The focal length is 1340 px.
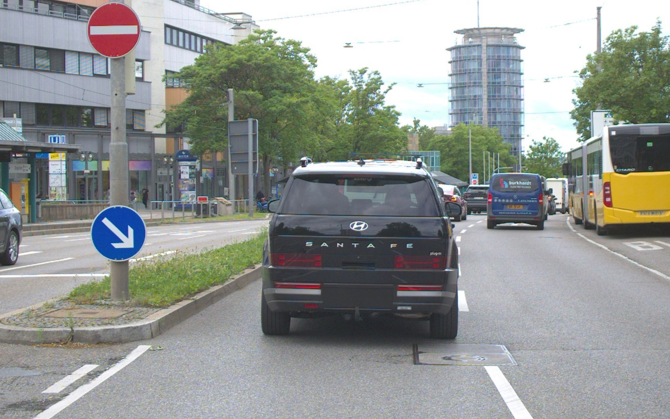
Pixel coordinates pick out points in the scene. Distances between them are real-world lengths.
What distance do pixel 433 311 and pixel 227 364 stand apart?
1.86 meters

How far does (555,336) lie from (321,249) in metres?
3.19

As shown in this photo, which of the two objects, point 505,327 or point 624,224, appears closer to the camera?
point 505,327

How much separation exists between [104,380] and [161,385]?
56 cm

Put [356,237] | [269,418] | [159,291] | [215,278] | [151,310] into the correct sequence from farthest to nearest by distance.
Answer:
[215,278]
[159,291]
[151,310]
[356,237]
[269,418]

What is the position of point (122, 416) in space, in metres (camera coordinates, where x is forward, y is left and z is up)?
(8.73, 1.38, -1.34)

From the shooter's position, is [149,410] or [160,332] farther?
[160,332]

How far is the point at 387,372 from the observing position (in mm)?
10824

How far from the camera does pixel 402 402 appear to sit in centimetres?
938

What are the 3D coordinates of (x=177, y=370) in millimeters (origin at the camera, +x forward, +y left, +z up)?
(10910, 1286, -1301)

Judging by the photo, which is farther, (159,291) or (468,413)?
(159,291)

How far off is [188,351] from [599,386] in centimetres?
381

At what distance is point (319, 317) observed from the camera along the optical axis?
38.2 feet

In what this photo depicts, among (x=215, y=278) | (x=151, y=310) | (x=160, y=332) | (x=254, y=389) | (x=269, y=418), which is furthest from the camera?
(x=215, y=278)

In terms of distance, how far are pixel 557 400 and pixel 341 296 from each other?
2724 mm

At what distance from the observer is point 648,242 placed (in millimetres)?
33941

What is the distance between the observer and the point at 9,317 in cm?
1467

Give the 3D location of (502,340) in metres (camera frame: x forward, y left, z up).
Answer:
(13.28, -1.66, -1.29)

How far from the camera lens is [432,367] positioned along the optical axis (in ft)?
36.8

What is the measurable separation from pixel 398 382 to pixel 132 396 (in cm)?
208

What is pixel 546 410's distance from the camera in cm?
908

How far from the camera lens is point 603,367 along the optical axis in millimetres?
11440

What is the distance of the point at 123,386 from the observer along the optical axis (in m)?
9.95
